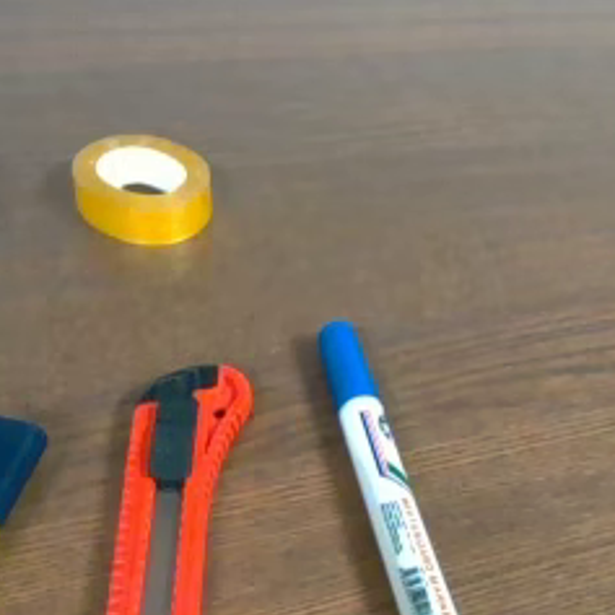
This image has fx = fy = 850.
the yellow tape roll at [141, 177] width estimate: 5 cm
